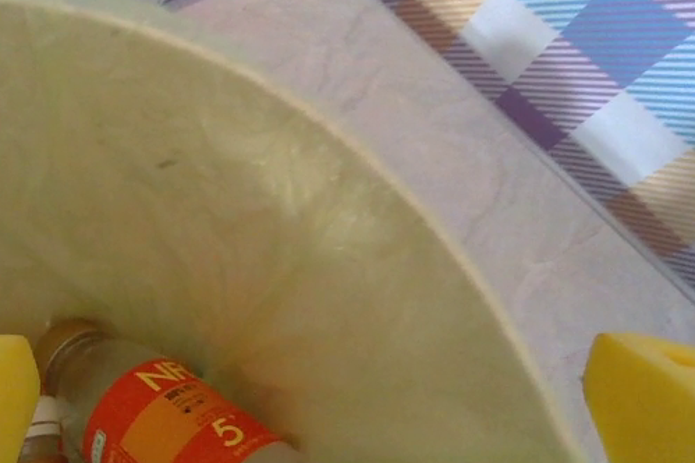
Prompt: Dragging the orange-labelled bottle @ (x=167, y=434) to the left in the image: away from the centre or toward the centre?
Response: Away from the centre

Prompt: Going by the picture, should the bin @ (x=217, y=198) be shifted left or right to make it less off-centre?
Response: Right

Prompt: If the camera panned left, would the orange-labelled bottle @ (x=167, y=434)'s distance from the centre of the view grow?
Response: No

